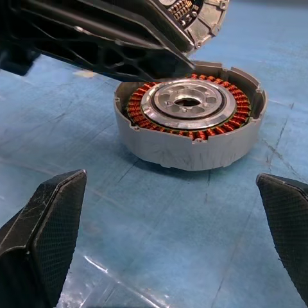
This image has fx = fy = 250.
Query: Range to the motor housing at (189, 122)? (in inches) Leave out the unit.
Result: 5.9
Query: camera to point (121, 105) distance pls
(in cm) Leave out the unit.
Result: 16.7
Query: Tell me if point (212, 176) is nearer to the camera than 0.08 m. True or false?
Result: false
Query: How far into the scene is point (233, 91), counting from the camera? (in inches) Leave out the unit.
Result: 6.9
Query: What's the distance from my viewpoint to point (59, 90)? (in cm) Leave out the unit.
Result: 24.3
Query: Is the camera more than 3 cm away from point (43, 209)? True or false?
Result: true
